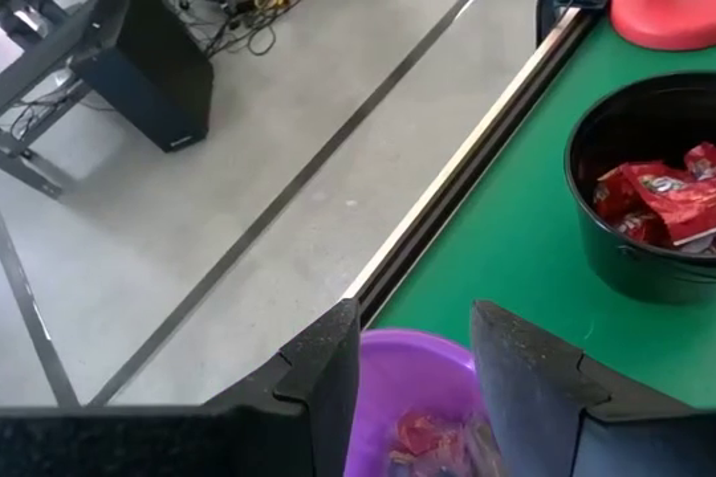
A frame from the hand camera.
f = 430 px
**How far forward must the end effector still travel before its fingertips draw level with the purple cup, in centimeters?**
13.2 cm

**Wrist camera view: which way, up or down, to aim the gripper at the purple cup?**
Down

